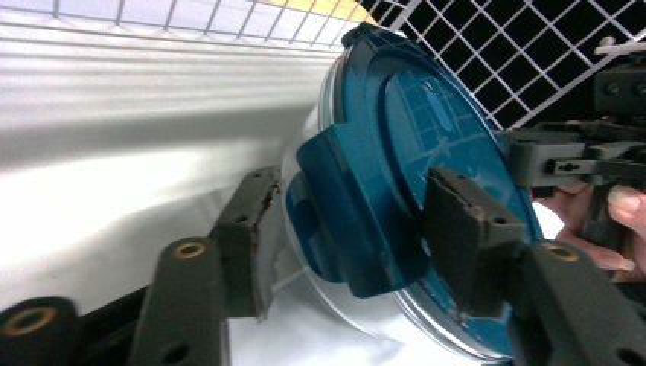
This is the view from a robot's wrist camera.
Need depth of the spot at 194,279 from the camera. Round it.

6 centimeters

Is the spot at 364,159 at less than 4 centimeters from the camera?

no

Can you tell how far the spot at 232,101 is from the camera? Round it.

18 centimeters

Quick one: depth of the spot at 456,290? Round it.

8 centimeters

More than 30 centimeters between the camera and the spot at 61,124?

no

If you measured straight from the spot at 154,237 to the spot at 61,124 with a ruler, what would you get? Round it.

6 centimeters

